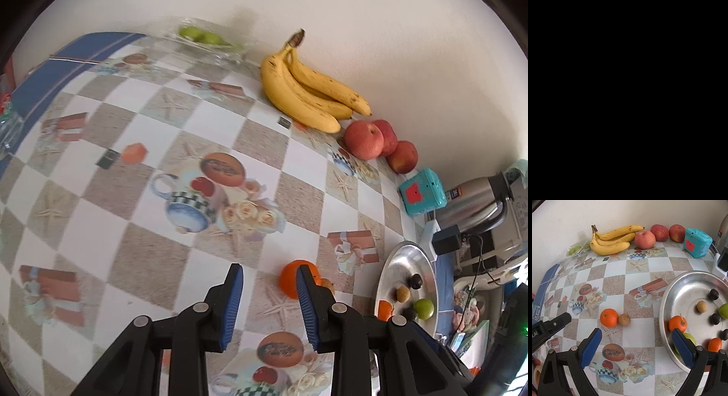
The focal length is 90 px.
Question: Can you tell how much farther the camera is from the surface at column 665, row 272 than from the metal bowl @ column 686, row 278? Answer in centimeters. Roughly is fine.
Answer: Around 5 cm

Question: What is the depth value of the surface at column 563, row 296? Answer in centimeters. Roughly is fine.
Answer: Around 28 cm

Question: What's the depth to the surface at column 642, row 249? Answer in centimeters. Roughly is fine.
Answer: Around 29 cm

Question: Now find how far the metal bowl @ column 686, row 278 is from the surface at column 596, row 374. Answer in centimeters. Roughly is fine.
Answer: Around 30 cm

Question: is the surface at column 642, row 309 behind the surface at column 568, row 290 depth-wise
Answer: No

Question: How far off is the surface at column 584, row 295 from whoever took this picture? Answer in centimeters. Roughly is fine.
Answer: Around 26 cm

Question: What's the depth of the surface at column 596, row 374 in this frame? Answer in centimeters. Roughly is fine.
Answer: Around 15 cm

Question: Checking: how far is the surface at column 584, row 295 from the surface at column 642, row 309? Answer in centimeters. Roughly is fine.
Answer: Around 18 cm

